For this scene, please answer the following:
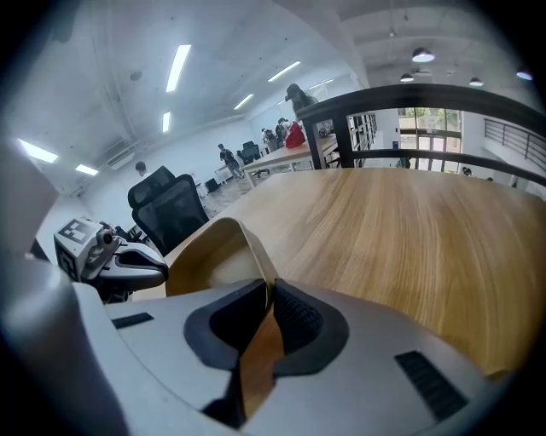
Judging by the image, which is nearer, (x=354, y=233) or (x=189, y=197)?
(x=354, y=233)

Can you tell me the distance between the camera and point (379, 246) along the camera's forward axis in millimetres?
156

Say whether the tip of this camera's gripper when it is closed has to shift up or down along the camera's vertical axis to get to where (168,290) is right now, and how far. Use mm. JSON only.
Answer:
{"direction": "down", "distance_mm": 62}

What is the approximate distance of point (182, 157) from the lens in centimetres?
377.0

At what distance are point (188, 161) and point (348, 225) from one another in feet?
17.24

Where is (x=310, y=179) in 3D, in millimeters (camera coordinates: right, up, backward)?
(135, 127, -440)

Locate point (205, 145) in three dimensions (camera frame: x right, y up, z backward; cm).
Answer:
(-255.5, 262.4, -416.9)

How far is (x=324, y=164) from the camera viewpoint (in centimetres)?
59.3

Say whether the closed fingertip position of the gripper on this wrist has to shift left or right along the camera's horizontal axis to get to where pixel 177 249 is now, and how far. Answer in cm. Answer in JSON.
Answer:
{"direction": "left", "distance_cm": 32.4}

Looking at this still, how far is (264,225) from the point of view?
0.31 metres

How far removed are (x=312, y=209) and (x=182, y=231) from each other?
36.99 inches

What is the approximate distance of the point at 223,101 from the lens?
11.651ft

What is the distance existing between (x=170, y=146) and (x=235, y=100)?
288.4cm

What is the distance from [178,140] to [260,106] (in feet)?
10.51

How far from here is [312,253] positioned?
7.80 inches

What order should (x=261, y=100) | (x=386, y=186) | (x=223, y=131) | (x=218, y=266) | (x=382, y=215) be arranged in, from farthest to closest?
(x=223, y=131) > (x=261, y=100) > (x=386, y=186) > (x=382, y=215) > (x=218, y=266)

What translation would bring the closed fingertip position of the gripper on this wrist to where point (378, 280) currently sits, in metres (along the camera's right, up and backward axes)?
(0.137, -0.029, -0.016)

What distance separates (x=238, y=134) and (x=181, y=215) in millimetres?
5236

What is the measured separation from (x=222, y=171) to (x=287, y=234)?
207.05 inches

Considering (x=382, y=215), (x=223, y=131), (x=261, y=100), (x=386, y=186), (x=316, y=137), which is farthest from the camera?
(x=223, y=131)

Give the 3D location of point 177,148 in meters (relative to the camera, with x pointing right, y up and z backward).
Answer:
(-3.357, 2.318, -3.585)

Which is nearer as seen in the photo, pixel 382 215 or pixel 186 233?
pixel 382 215

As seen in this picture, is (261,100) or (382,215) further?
(261,100)

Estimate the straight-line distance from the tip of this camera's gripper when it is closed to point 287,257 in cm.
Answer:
10.9

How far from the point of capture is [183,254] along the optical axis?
0.16 meters

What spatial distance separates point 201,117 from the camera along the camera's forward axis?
3717 mm

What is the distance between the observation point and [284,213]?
0.32m
